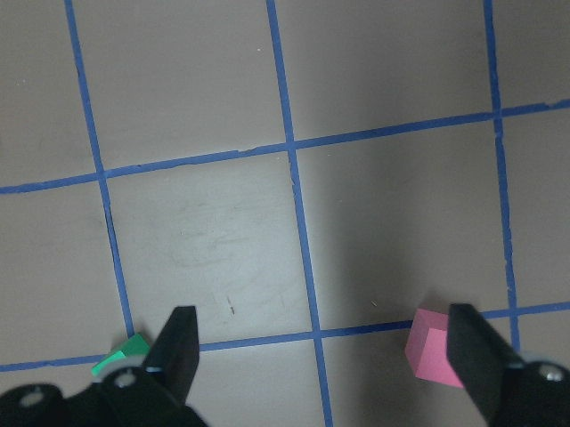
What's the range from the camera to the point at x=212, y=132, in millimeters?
499 mm.

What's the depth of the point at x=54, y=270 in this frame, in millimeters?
534 mm.

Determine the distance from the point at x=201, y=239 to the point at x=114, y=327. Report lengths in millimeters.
166 mm.

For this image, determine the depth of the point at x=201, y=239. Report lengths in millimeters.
517 mm.

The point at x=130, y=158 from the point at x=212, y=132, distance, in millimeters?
107 mm.

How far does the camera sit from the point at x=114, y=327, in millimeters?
538 mm.

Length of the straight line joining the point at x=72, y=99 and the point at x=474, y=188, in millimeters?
492 mm.

